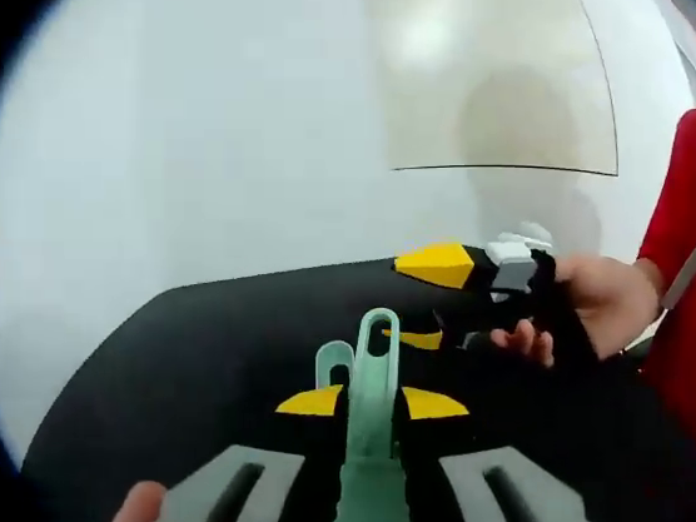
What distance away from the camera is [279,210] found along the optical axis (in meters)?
0.44

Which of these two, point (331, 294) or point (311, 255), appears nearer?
point (331, 294)

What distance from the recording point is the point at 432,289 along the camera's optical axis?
0.32 meters

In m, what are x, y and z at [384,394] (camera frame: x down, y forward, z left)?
(0.061, 0.109, -0.016)

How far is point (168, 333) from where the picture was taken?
31.1cm

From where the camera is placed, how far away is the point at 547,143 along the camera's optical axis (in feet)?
1.21

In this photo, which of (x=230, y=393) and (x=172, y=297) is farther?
(x=172, y=297)

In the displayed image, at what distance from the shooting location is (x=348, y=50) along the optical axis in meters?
0.34

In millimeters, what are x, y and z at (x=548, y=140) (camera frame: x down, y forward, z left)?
(-243, 367, -385)

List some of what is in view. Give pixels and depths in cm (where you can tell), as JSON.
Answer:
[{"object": "mint-green handle", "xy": [373, 460]}, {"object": "beige panel", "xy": [491, 59], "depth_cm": 31.8}, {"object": "white wall", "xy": [213, 123], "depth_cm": 38.1}]

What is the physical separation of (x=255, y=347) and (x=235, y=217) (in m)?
0.27

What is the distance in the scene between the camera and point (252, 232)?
45.2 centimetres

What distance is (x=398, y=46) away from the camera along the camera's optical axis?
12.88 inches

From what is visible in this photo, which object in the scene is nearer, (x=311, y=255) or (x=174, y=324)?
(x=174, y=324)

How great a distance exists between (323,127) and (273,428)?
0.41m

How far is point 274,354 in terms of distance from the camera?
248 millimetres

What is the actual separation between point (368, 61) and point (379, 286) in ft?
1.18

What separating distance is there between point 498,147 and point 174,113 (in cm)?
60.9
